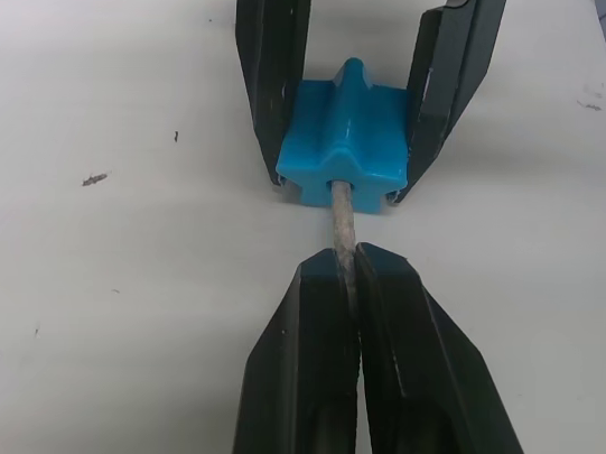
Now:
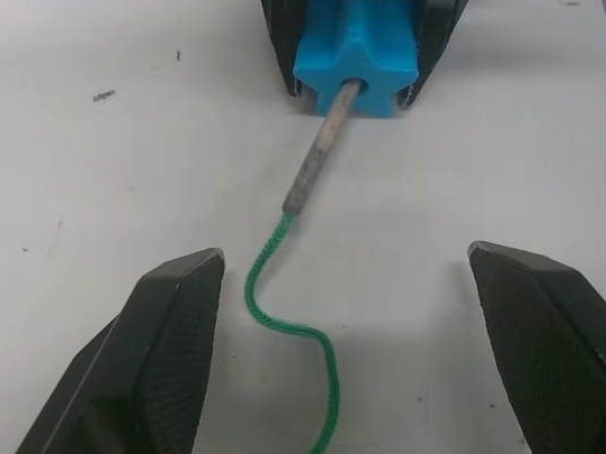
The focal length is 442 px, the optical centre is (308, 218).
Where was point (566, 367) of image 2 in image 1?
on the gripper
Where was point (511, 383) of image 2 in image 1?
on the gripper
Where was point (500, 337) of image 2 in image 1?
on the gripper
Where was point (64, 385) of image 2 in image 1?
on the gripper
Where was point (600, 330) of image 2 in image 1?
on the gripper
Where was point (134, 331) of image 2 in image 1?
on the gripper
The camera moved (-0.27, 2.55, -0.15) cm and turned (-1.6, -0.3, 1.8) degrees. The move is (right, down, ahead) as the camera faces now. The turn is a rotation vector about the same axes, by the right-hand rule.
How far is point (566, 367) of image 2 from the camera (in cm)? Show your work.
In image 1: it moves with the camera, so can't triangulate
Estimated depth ≈ 6.4 cm
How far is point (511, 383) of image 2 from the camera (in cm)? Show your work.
In image 1: it moves with the camera, so can't triangulate
Estimated depth ≈ 8.0 cm
